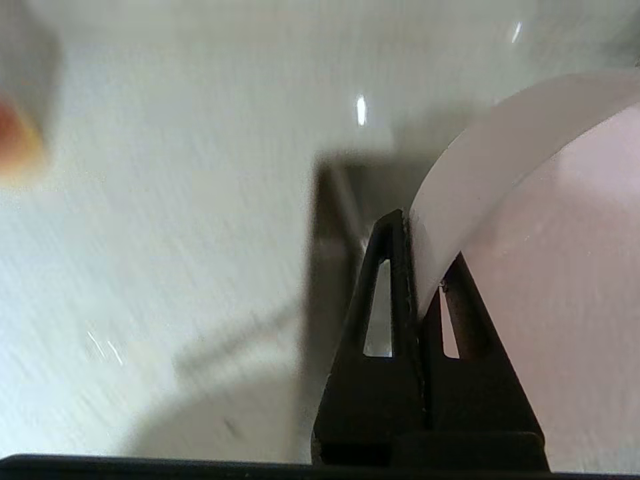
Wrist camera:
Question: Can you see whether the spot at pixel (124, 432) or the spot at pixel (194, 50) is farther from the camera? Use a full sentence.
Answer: In terms of distance to the camera, between the spot at pixel (124, 432) and the spot at pixel (194, 50) the larger belongs to the spot at pixel (194, 50).

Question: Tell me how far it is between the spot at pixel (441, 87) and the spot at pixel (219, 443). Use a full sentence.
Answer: The direct distance between the spot at pixel (441, 87) and the spot at pixel (219, 443) works out to 32 centimetres.

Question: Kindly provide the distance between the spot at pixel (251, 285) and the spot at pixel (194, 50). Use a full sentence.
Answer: Measured point to point, the spot at pixel (251, 285) and the spot at pixel (194, 50) are 22 centimetres apart.

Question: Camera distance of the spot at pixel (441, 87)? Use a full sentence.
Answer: In camera coordinates, the spot at pixel (441, 87) has a depth of 35 centimetres.

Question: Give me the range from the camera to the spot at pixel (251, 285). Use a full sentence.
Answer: In camera coordinates, the spot at pixel (251, 285) has a depth of 32 centimetres.

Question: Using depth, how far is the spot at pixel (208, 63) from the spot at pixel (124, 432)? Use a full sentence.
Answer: The Euclidean distance from the spot at pixel (208, 63) to the spot at pixel (124, 432) measures 30 centimetres.

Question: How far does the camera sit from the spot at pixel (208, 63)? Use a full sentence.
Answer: The camera sees the spot at pixel (208, 63) at a depth of 39 centimetres.

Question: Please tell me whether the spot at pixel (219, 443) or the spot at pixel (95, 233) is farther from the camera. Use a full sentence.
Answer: Of the spot at pixel (219, 443) and the spot at pixel (95, 233), the camera is farther from the spot at pixel (95, 233).

